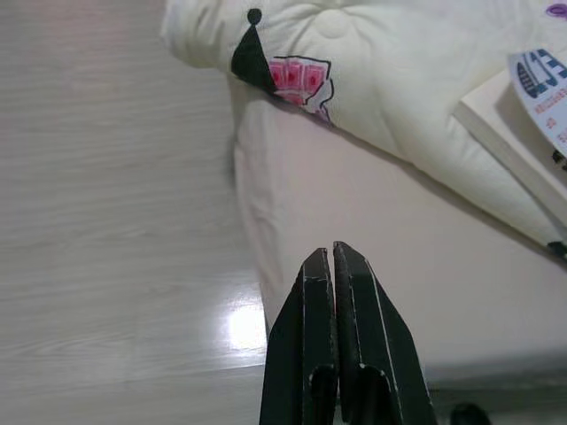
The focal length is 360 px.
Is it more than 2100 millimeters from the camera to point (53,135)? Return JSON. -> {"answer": false}
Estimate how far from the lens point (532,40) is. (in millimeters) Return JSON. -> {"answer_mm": 385}
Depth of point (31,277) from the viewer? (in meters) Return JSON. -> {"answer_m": 0.821}
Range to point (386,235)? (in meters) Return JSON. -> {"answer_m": 0.368}
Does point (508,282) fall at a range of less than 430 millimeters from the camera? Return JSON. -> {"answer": true}
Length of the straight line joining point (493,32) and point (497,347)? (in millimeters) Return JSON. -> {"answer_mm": 314}
